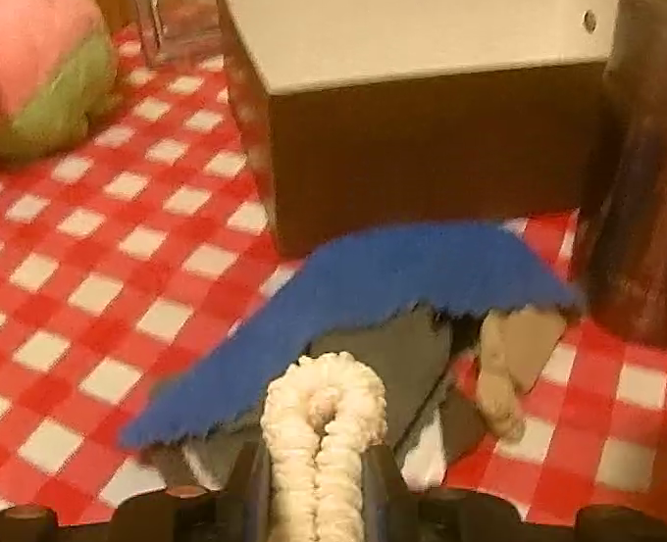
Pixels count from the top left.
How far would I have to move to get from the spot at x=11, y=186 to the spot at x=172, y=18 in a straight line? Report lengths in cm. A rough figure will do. 25 cm
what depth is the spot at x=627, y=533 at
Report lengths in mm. 84 mm
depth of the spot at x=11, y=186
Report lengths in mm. 542 mm
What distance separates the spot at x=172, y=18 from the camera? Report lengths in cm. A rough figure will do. 69 cm
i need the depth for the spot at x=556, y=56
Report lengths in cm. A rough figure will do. 70 cm
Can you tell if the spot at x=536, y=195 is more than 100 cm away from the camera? no
